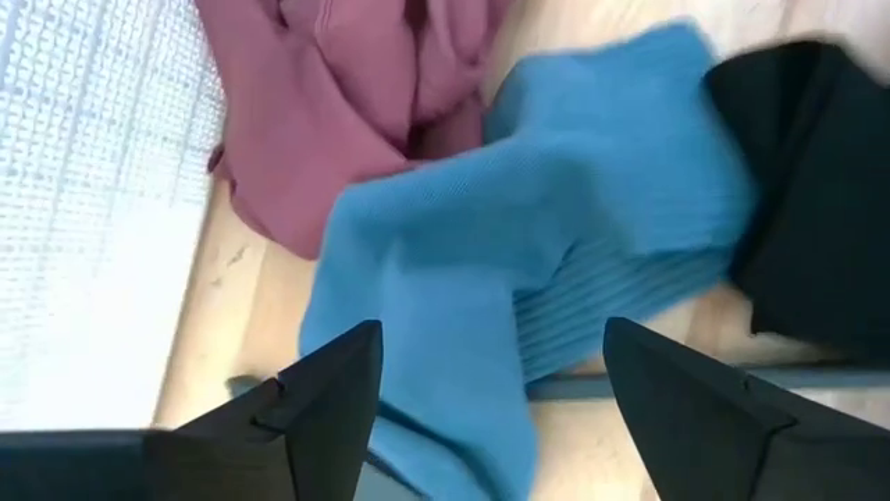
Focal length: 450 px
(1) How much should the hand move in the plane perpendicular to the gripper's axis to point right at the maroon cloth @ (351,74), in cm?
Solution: left by 5 centimetres, up by 6 centimetres
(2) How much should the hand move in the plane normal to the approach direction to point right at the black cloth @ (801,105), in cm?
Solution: right by 9 centimetres, up by 5 centimetres
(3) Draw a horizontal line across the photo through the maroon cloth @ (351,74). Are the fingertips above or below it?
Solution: below
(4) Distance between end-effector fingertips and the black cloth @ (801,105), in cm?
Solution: approximately 11 centimetres
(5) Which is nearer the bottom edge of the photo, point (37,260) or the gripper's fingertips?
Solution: the gripper's fingertips
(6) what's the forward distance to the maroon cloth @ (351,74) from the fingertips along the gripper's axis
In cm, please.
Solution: approximately 8 centimetres
